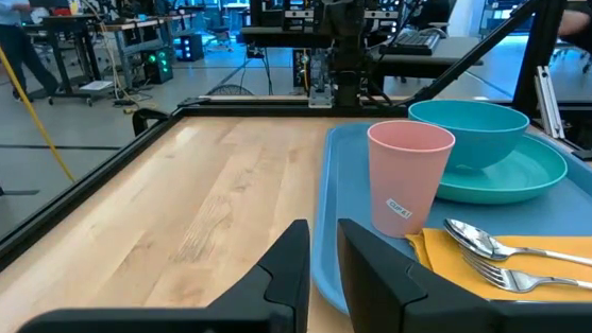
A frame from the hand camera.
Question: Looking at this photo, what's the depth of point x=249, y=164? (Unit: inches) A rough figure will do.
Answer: 21 inches

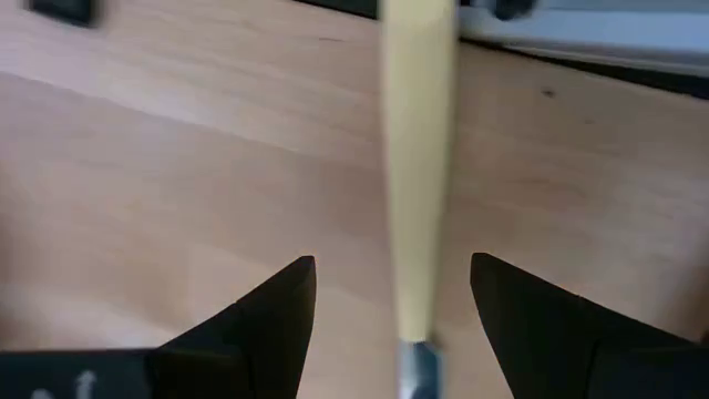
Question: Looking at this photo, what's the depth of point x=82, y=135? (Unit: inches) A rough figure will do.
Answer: 5 inches

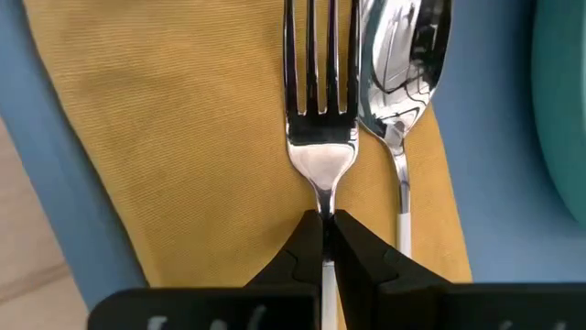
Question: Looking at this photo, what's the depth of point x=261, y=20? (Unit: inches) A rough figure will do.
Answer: 4 inches

